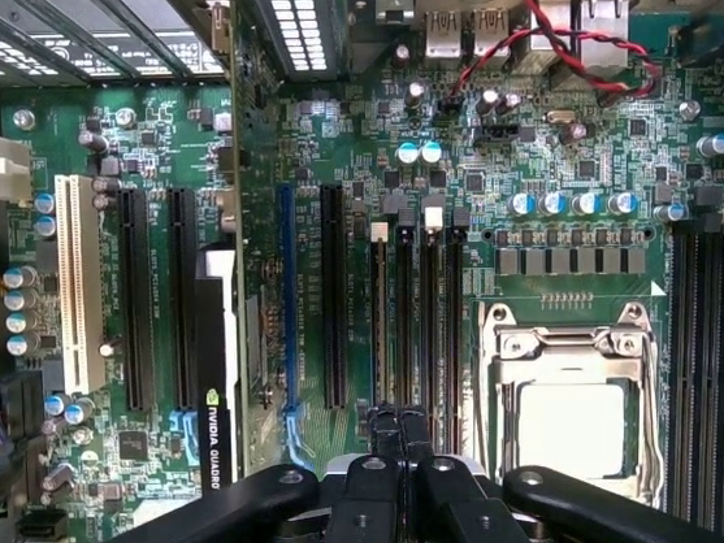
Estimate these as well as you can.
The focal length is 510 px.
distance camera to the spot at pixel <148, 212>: 8.3 inches
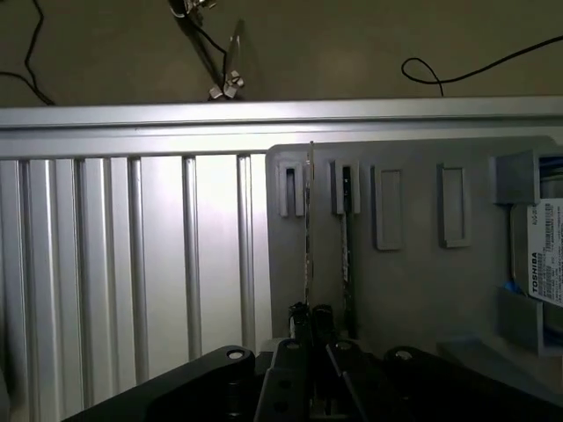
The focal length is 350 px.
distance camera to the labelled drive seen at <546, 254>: 7.9 inches
